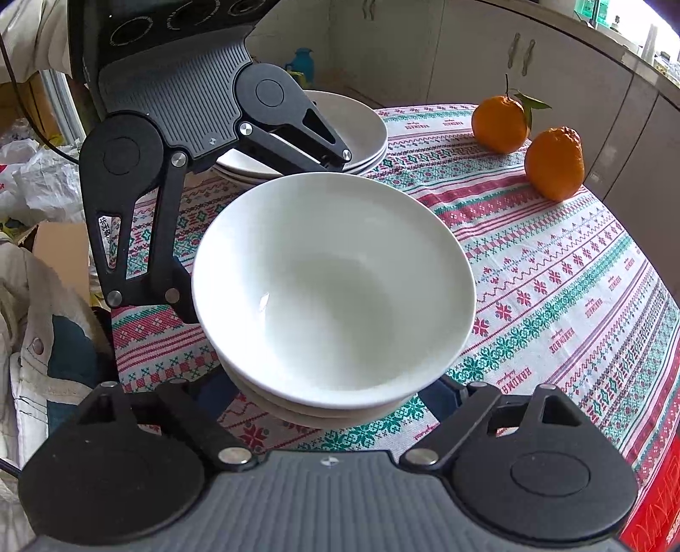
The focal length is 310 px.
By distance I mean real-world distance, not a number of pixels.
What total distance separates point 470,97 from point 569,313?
3.591 feet

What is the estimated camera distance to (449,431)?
0.219 ft

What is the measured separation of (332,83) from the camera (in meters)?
1.550

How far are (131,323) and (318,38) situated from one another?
6.279 feet

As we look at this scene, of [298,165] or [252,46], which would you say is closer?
[298,165]

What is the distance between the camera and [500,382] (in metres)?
0.189

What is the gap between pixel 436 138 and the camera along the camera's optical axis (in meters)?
0.361

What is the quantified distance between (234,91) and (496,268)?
0.236 metres

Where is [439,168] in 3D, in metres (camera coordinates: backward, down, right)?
(-0.321, -0.137, 0.123)

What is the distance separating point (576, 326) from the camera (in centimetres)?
21.4

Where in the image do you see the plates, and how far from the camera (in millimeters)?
(361, 127), 311 millimeters

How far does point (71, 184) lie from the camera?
22.95 inches

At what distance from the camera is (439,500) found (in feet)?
0.137

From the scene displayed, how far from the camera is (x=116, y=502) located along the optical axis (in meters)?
0.035

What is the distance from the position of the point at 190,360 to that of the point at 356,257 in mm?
125

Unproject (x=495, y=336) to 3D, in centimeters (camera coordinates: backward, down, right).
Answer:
(-20.9, 3.3, 12.2)

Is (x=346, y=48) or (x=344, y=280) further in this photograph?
(x=346, y=48)
